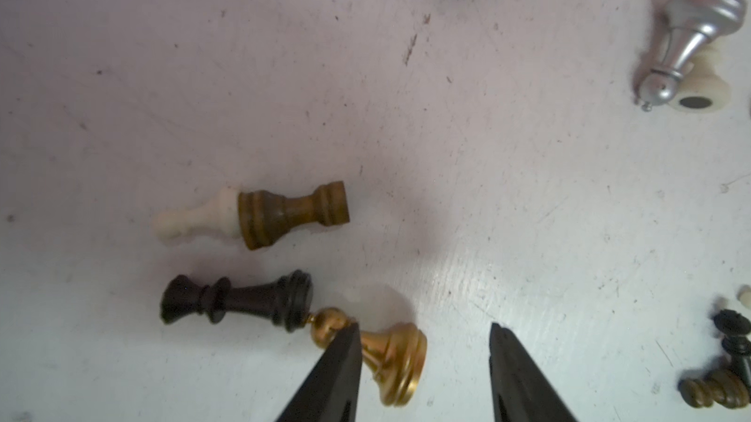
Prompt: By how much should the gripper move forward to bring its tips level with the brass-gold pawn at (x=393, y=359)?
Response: The brass-gold pawn at (x=393, y=359) is 7 millimeters ahead.

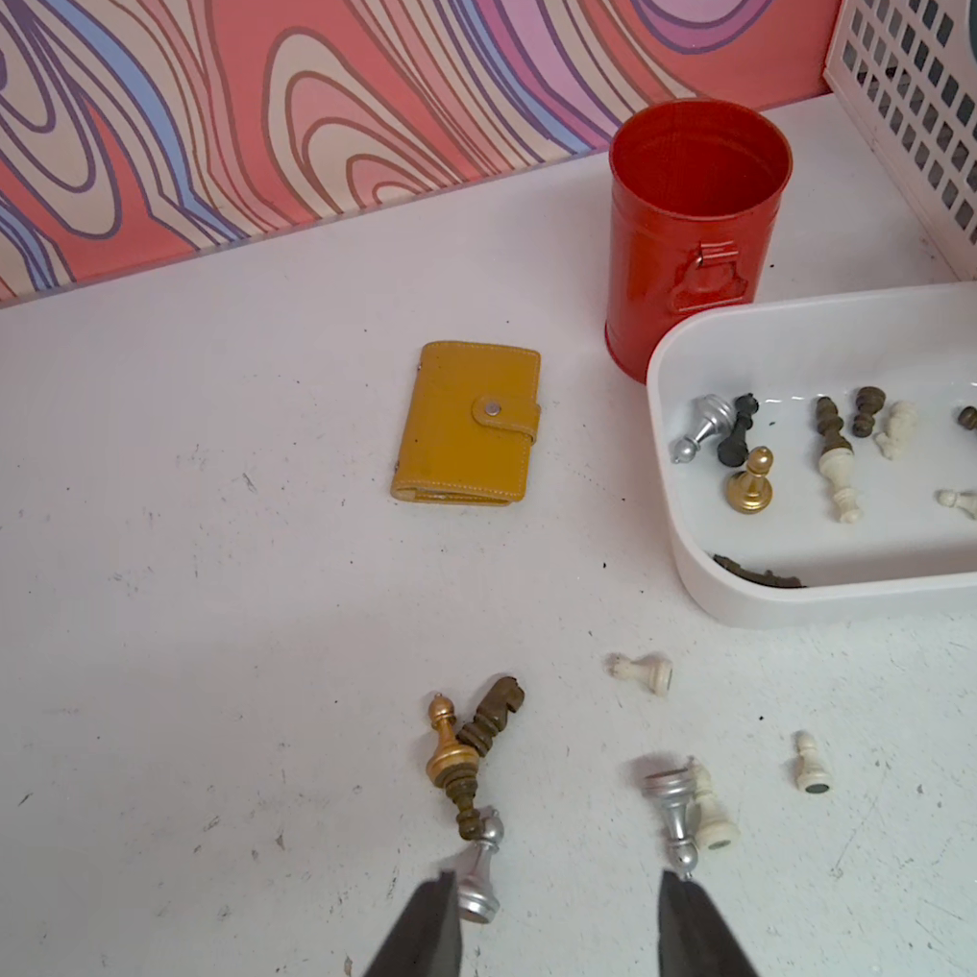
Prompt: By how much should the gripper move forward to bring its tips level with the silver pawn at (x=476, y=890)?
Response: The silver pawn at (x=476, y=890) is 123 millimeters ahead.

